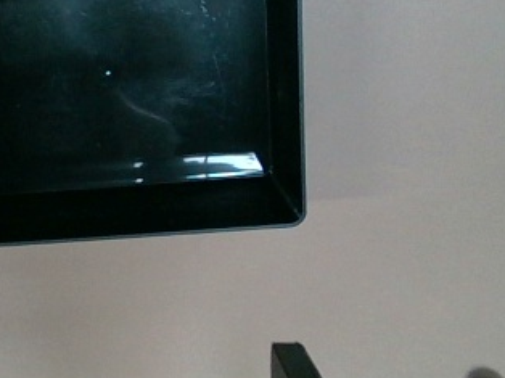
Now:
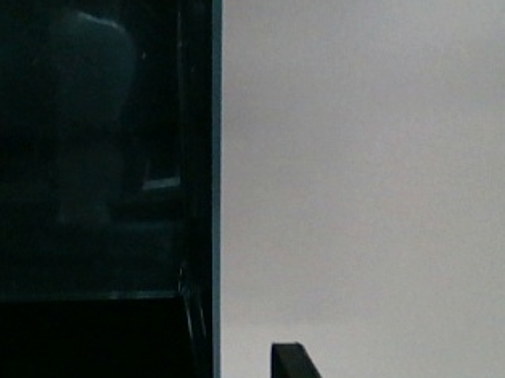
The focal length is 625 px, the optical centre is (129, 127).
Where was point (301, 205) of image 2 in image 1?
[347, 103]
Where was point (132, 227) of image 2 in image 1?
[235, 125]
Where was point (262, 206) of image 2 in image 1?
[321, 105]
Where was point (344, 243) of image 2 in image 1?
[378, 131]
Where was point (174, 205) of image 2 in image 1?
[263, 106]
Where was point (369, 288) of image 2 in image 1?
[398, 166]
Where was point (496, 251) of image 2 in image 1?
[481, 133]
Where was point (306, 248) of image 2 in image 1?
[352, 136]
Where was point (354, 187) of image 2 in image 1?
[381, 88]
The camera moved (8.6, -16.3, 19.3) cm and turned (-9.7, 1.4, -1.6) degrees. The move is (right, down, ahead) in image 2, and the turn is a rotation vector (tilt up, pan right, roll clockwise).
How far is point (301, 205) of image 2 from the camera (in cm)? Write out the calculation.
In image 1: (347, 103)
Lens distortion: small
Corrected for the turn = (347, 103) rotated by (9.7, -1.4, 1.6) degrees = (336, 2)
Parallax in y = 2 - 205 = -203 px
Pixels from centre = 2 - 127 = -125 px
Depth = (focal length × move down - pixels from centre × move ahead) / parallax = (625 × (-16.3) - (-125) × 19.3) / (-203) = (-10187.5 - (-2412.5)) / (-203) = -7775 / (-203) = 38.3 cm
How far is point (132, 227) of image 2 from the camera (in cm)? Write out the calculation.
In image 1: (235, 125)
Lens distortion: small
Corrected for the turn = (235, 125) rotated by (9.7, -1.4, 1.6) degrees = (222, 21)
Parallax in y = 21 - 227 = -206 px
Pixels from centre = 21 - 127 = -106 px
Depth = (focal length × move down - pixels from centre × move ahead) / parallax = (625 × (-16.3) - (-106) × 19.3) / (-206) = (-10187.5 - (-2045.8)) / (-206) = -8141.7 / (-206) = 39.5 cm
